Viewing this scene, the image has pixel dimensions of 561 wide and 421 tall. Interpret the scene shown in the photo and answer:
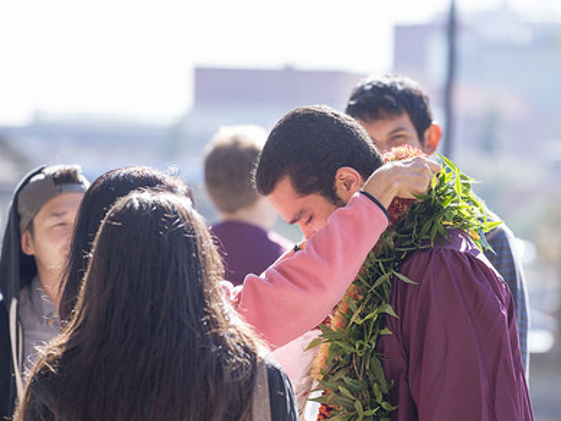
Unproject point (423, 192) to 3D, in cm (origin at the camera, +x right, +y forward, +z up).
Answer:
(40, 306, 5)

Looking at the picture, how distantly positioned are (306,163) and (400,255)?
0.38 meters

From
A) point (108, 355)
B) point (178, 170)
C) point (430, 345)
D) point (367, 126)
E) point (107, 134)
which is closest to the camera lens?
point (108, 355)

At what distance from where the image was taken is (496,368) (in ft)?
9.18

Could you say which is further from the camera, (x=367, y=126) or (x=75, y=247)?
(x=367, y=126)

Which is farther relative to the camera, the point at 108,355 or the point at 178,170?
the point at 178,170

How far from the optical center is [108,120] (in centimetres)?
7721

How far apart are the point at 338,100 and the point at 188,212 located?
74761 mm

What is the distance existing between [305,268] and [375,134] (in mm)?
1341

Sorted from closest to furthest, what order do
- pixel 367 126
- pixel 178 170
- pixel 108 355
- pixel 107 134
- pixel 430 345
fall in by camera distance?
pixel 108 355
pixel 430 345
pixel 178 170
pixel 367 126
pixel 107 134

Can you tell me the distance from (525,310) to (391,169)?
0.77 m

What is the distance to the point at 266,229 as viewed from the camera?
4998 mm

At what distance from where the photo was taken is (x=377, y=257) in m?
3.10

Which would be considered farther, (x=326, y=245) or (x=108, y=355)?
(x=326, y=245)

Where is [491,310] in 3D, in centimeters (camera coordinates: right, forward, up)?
(54, 282, -26)

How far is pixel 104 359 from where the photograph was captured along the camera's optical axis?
94.1 inches

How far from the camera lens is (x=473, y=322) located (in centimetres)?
283

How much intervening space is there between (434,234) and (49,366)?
1.12 meters

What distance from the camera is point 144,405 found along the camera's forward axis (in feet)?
7.72

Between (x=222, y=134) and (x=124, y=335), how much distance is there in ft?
9.30

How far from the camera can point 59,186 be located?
3.77m

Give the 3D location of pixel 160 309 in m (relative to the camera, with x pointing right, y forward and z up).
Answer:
(-0.26, 2.40, -0.21)

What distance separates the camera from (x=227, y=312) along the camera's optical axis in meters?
2.52
